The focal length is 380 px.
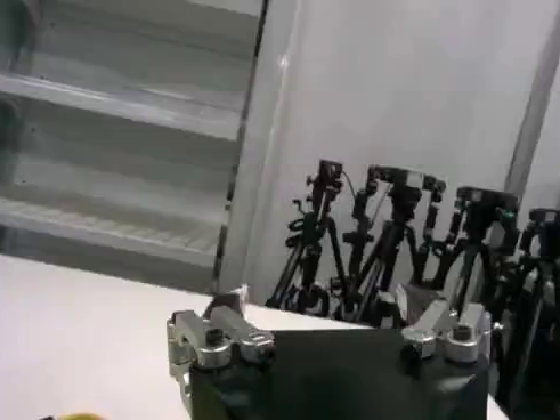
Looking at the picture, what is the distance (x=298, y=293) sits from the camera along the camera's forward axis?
1.159m

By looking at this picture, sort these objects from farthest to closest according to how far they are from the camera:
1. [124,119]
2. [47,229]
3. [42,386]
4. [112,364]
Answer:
1. [124,119]
2. [47,229]
3. [112,364]
4. [42,386]

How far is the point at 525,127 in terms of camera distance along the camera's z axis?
1523 millimetres

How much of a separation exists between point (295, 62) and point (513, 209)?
1.004 meters

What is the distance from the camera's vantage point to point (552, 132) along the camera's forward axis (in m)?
1.519

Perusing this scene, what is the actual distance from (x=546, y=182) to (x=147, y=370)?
1.766 meters

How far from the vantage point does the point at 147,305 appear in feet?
1.872

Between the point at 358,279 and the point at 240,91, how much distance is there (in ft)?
2.680

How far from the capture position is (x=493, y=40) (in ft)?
4.891

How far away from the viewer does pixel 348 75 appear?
155.4cm

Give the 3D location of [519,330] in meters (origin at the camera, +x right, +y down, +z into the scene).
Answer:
(0.775, 0.389, 1.138)

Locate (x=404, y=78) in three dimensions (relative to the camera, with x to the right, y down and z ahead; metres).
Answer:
(0.521, -0.550, 1.540)

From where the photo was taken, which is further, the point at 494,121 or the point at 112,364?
the point at 494,121

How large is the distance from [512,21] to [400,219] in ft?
3.372

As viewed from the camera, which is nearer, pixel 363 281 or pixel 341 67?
pixel 363 281

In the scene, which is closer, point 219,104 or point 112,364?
point 112,364

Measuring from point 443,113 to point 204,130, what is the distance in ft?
3.379

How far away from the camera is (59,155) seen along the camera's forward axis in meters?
1.491

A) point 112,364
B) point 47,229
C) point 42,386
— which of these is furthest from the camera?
point 47,229

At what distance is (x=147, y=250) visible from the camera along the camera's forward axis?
1094mm

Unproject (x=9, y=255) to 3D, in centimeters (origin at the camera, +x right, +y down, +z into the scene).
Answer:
(-100.3, 16.9, 149.9)

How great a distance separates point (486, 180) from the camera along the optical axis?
1.583 m

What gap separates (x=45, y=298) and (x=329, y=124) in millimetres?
1264
